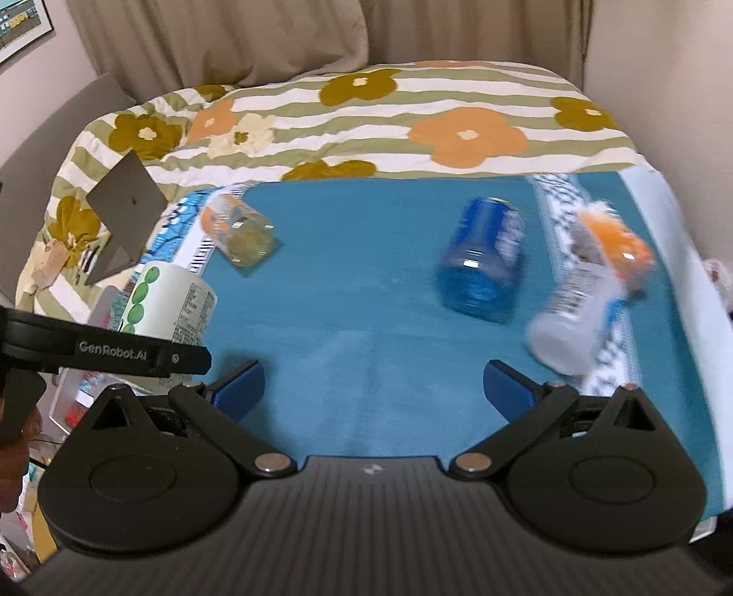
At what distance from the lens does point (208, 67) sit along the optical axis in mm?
1248

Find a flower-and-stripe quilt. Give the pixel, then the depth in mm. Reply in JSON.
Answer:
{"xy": [412, 114], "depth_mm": 858}

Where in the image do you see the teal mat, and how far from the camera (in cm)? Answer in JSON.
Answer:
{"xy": [366, 321], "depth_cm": 30.7}

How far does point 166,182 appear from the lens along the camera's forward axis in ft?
2.989

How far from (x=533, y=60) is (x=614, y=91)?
1.397 feet

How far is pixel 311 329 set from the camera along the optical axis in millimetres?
312

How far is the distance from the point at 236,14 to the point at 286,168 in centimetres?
93.0

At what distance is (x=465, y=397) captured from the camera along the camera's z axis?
0.251 metres

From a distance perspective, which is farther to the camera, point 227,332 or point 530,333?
point 227,332

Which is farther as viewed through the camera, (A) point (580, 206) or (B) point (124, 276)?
(B) point (124, 276)

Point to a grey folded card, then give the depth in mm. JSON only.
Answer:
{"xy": [123, 211], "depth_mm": 666}

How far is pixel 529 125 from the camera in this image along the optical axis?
2.496 ft

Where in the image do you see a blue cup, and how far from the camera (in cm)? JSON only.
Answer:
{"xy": [485, 266], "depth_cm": 25.0}

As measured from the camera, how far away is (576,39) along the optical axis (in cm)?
91.4

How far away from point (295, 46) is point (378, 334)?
137.7 centimetres

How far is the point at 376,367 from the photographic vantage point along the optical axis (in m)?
0.280

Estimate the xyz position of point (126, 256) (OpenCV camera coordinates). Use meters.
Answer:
(-0.629, -0.065, 0.712)

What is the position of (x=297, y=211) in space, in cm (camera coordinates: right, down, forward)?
(-9.2, -8.8, 41.5)

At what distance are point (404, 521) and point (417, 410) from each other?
22.2 cm

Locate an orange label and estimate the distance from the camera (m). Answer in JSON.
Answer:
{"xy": [241, 234], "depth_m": 0.335}

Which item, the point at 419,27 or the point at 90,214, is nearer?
the point at 90,214

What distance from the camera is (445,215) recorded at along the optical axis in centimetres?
37.0
